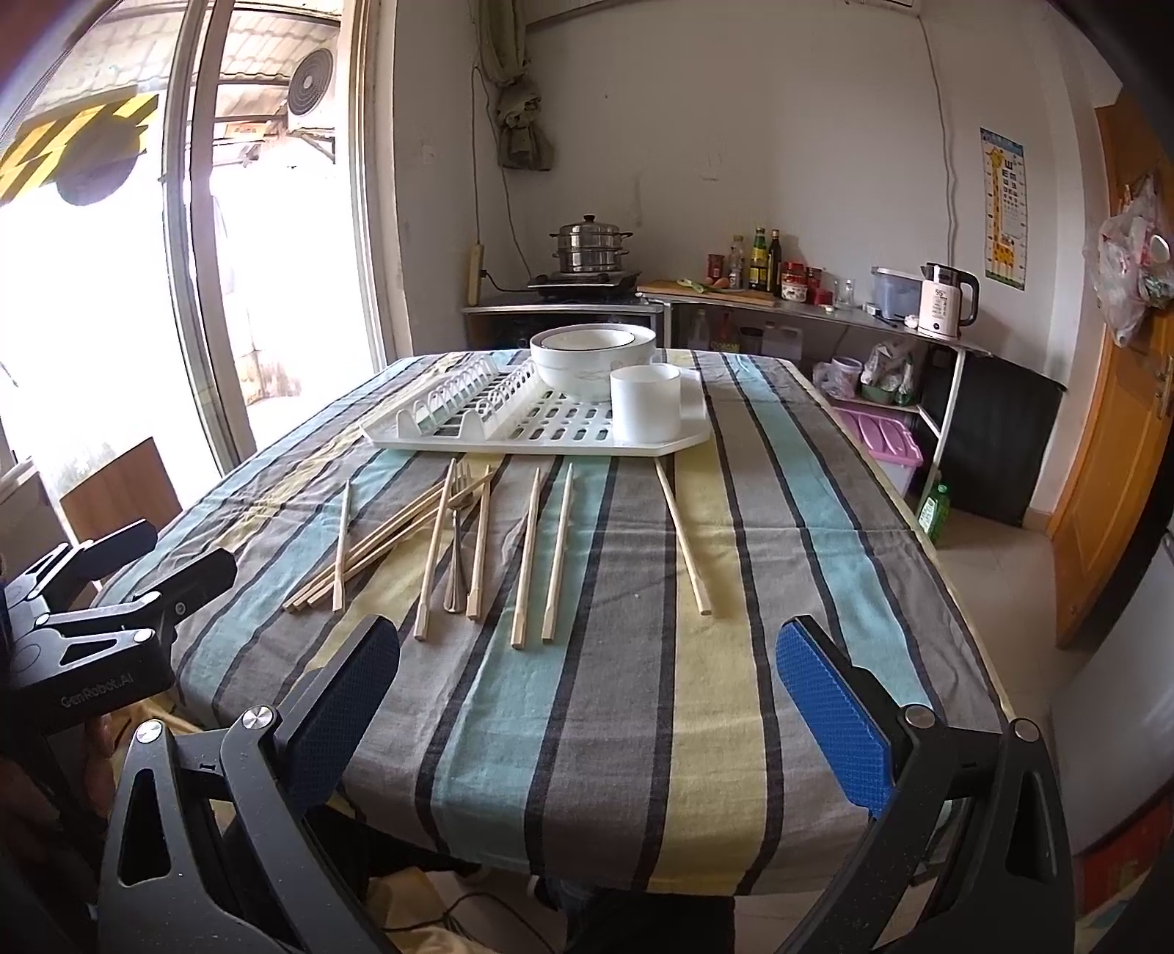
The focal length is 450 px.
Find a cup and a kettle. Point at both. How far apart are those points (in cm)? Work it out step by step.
Cup: at (646, 392), depth ~ 39.9 cm
Kettle: at (939, 319), depth ~ 98.7 cm
Difference across the image ~ 112.3 cm
Depth difference = 98.7 - 39.9 = 58.8 cm
Straight-line distance = sqrt(difference across the image**2 + depth difference**2) = sqrt(112.3**2 + 58.8**2) = 126.8 cm
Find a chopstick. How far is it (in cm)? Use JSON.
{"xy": [682, 541], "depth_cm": 30.8}
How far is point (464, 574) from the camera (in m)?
0.291
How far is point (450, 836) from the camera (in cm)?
15.8
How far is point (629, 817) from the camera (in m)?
0.153
